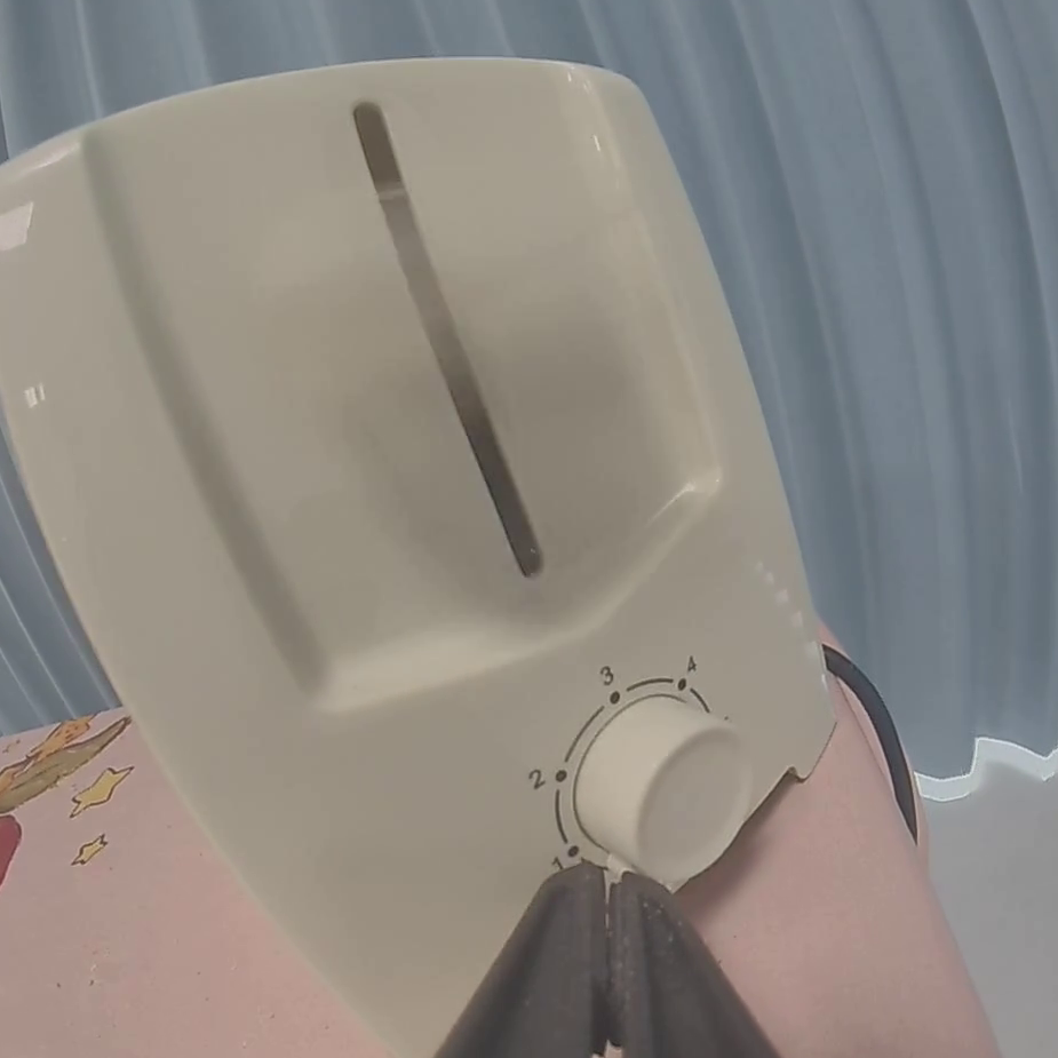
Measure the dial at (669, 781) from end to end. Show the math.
Physical span: about 2.7 cm
Edge pixels: (613, 857), (717, 719)
Span in the image = sqrt((717 - 613)^2 + (857 - 719)^2) = 173 px
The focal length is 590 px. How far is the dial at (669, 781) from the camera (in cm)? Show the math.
Depth = focal length * physical span / span in the image = 590 * 2.7 / 173 = 9.2 cm
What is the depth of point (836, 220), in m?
0.644
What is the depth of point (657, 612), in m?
0.097
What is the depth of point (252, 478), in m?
0.063
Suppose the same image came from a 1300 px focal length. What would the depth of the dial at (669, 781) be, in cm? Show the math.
Depth = focal length * physical span / span in the image = 1300 * 2.7 / 173 = 20.3 cm
